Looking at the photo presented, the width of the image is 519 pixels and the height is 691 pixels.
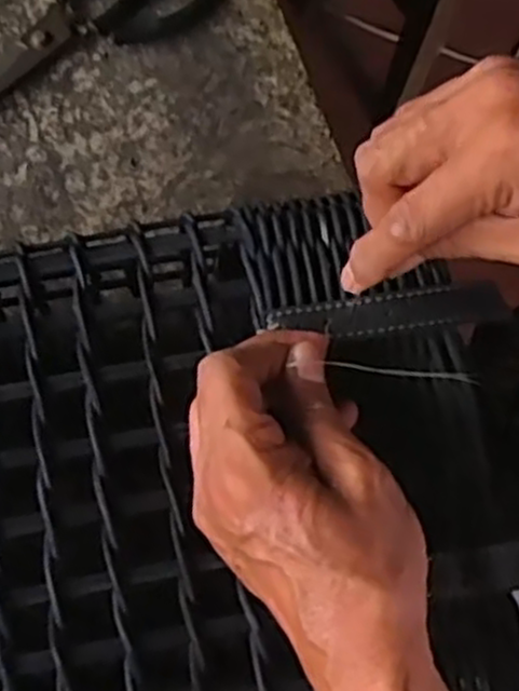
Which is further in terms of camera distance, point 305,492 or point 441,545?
point 441,545

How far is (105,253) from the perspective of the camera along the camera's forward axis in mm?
356

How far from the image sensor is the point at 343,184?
1.677 feet

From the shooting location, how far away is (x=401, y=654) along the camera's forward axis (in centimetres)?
26.8

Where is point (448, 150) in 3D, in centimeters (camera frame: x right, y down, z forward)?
(6.5, -6.8, 29.3)

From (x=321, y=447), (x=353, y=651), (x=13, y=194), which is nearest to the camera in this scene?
(x=353, y=651)

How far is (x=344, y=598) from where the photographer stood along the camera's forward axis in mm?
269

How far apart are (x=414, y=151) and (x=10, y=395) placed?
187mm

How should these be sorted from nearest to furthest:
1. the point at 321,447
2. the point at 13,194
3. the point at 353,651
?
the point at 353,651
the point at 321,447
the point at 13,194

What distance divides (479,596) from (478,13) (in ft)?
5.329

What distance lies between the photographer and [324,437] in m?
0.296

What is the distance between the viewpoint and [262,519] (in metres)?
0.272

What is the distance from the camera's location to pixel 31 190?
48.1 cm

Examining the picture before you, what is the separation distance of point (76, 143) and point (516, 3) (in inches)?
58.95

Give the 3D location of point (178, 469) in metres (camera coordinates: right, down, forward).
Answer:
(-0.034, 0.051, 0.337)

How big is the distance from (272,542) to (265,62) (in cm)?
34.9

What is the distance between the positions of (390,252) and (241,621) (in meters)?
0.156

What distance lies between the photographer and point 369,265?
1.035ft

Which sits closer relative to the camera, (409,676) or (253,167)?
(409,676)

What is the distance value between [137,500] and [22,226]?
0.714 ft

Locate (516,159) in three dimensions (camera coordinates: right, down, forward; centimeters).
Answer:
(8.1, -6.0, 27.1)

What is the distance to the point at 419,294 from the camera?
0.349m

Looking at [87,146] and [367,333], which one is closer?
[367,333]
